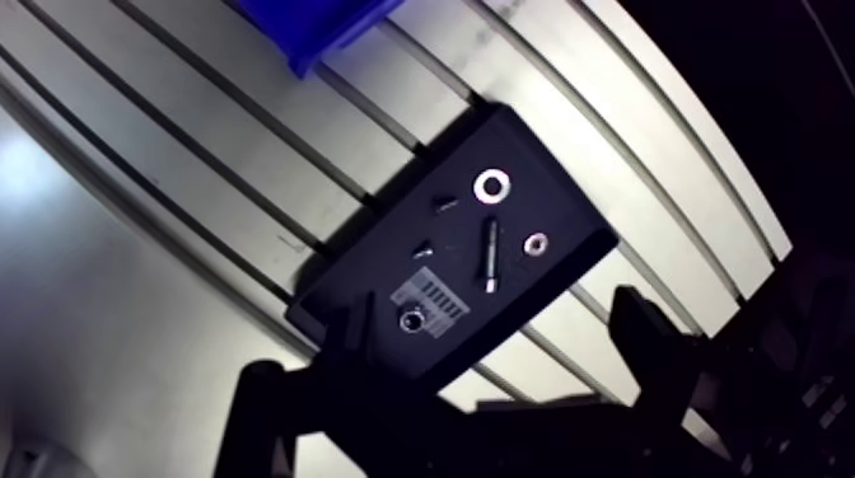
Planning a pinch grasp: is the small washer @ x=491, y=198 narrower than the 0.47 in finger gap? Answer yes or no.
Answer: no
